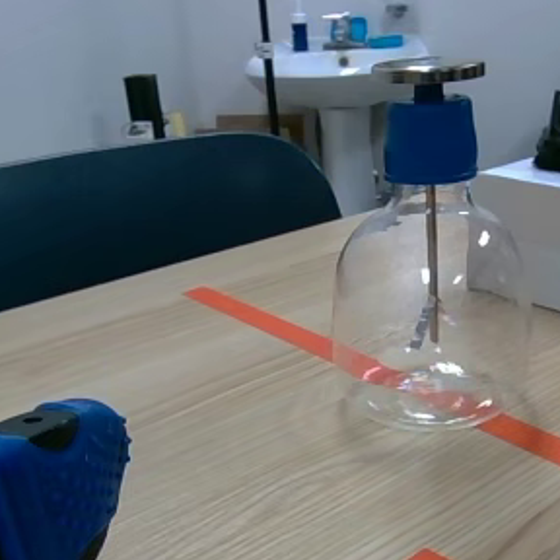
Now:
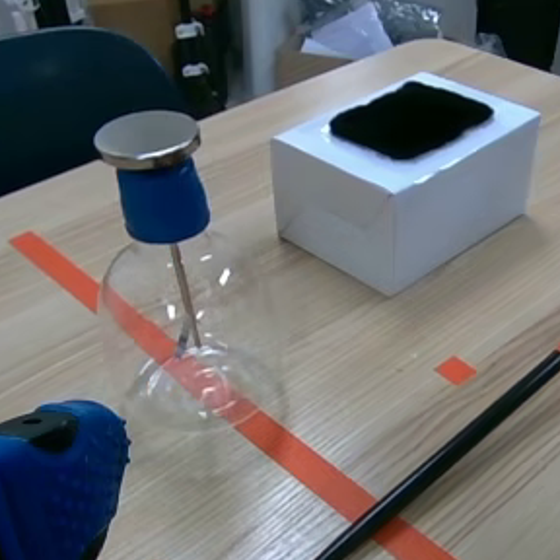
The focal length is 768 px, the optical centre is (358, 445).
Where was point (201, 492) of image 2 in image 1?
[460, 484]
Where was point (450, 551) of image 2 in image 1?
out of view
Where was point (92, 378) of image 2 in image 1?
[299, 390]
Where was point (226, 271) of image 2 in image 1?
[485, 233]
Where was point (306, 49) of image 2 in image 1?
hidden
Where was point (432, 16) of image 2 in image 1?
hidden
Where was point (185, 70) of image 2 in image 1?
hidden
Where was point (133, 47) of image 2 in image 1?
[293, 151]
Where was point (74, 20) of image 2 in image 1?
hidden
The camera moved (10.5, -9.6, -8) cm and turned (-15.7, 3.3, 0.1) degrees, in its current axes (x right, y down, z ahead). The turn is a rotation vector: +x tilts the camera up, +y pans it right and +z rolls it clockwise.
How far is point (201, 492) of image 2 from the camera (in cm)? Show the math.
Same point in image 1: (460, 484)
Lens distortion: small
Without the rotation = (460, 484) rotated by (15.7, -3.3, -0.1) degrees = (417, 271)
Disparity in y = 271 - 492 = -221 px
Pixels from centre = 271 - 445 = -174 px
Depth = (focal length × move down - pixels from centre × move ahead) / disparity = (768 × (-9.6) - (-174) × (-8)) / (-221) = (-7372.8 - 1392) / (-221) = -8764.8 / (-221) = 39.7 cm
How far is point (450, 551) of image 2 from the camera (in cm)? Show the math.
Same point in image 1: out of view, so can't triangulate
Depth by eye ≈ 37.0 cm
